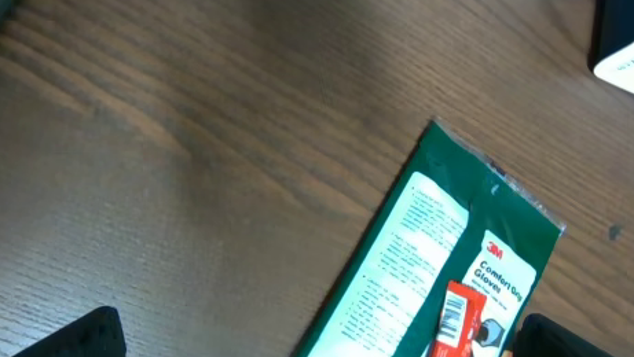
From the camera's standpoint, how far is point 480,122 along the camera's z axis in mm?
342

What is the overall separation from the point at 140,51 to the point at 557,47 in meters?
0.331

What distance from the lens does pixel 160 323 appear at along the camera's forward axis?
0.253 meters

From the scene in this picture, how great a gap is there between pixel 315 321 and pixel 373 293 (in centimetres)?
4.1

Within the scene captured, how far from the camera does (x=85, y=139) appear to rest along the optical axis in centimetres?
25.0

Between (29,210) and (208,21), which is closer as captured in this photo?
(29,210)

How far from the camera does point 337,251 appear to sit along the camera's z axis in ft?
0.961

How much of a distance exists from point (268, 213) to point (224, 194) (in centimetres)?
3.0

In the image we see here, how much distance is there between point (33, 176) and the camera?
0.787 feet

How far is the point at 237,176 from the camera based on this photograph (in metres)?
0.276

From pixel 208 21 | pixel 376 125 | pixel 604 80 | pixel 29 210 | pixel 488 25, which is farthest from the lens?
pixel 604 80

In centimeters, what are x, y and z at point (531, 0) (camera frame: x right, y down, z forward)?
(18.1, -15.0, 37.2)

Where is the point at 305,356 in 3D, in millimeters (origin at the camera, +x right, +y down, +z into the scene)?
(-7, 107, 267)

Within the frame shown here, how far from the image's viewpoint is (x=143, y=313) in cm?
25.1

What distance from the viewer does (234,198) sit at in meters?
0.274

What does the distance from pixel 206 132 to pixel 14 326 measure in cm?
14.4

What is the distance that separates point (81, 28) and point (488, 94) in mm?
285

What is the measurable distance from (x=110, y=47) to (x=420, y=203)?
8.49 inches

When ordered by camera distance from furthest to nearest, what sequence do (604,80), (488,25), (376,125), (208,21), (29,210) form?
1. (604,80)
2. (488,25)
3. (376,125)
4. (208,21)
5. (29,210)

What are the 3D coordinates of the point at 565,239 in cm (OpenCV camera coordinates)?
(20.3, 5.0, 36.0)

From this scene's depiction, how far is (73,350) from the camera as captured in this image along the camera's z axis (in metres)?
0.077

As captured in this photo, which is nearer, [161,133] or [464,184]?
[161,133]
